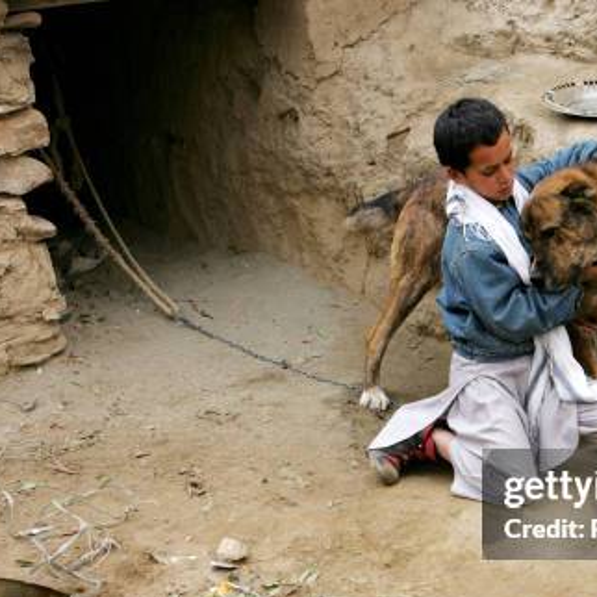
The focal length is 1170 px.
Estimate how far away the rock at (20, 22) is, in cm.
518.4
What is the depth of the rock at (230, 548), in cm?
416.0
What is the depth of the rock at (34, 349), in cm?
560.2
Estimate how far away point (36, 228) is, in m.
5.438
